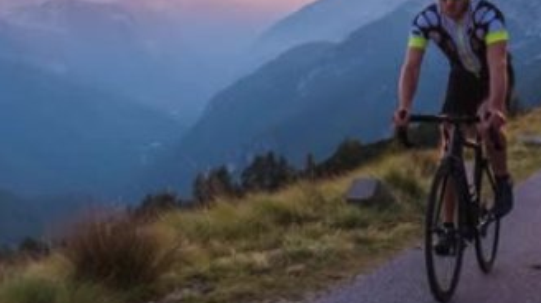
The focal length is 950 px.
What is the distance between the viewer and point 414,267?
880 cm

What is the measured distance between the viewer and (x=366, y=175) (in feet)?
46.7

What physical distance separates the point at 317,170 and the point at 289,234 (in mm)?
11709

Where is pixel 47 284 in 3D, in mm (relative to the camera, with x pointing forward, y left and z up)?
(7300, 1714, -1018)

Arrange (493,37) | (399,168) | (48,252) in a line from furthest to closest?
(399,168) → (48,252) → (493,37)

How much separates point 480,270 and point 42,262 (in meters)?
3.88

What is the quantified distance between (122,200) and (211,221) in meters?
1.67

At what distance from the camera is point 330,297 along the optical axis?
7.74 metres

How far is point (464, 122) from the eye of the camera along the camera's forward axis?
7.26 meters

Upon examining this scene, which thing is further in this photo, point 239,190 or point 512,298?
point 239,190

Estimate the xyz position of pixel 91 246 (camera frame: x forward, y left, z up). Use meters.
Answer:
(7.95, 1.50, -0.79)

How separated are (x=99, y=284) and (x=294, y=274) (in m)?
1.93

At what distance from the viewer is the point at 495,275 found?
27.1ft

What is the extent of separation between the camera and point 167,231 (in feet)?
32.2

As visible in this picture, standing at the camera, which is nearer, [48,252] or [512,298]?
[512,298]

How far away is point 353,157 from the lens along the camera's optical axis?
33.5 m

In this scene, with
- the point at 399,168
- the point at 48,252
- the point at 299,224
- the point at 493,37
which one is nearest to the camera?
the point at 493,37

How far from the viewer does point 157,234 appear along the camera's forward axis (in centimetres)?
877

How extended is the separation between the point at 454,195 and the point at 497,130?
595 mm

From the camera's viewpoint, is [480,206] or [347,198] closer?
[480,206]

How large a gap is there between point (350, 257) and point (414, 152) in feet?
25.3

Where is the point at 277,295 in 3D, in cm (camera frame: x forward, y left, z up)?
(793, -6, -119)

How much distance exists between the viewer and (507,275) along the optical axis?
27.1ft
